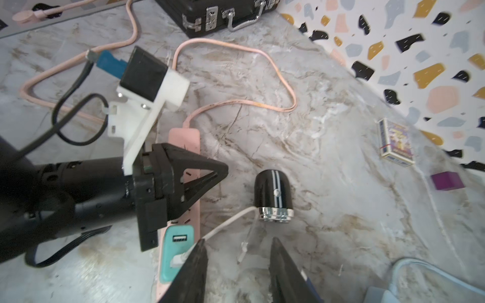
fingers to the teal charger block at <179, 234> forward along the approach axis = 55 millimetres
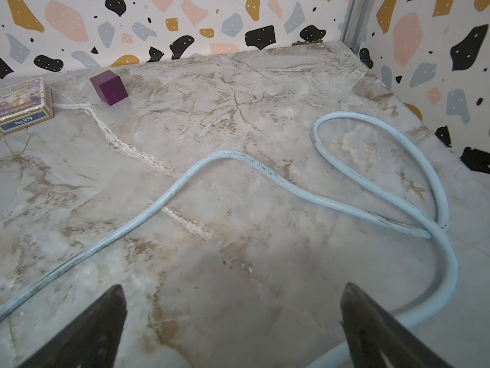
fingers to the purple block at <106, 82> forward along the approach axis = 241 millimetres
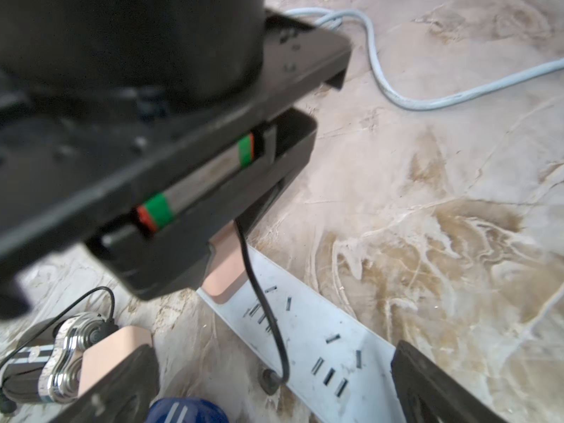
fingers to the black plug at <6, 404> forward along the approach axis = 24 millimetres
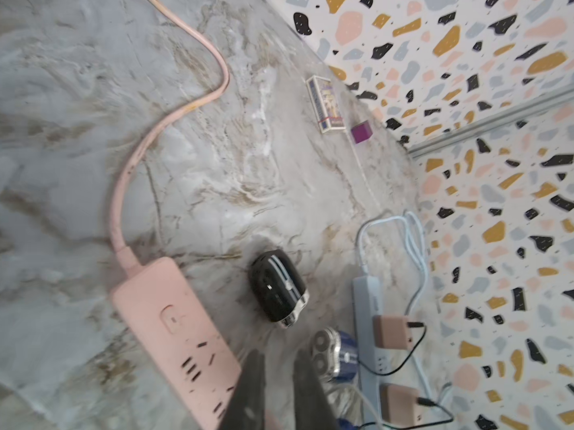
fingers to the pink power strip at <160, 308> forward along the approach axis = 72 millimetres
